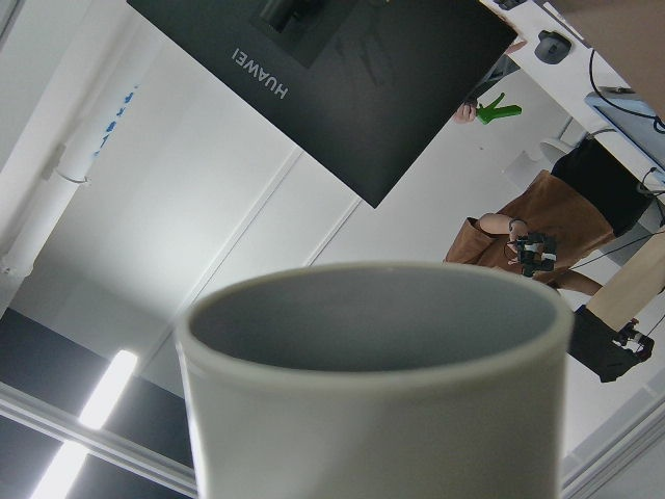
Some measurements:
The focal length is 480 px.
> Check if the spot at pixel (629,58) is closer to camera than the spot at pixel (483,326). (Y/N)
N
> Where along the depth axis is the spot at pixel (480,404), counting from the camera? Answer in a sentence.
It's 8.0 cm away.
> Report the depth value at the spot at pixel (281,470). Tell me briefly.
8.1 cm, roughly.
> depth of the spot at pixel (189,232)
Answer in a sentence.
It's roughly 267.5 cm from the lens.
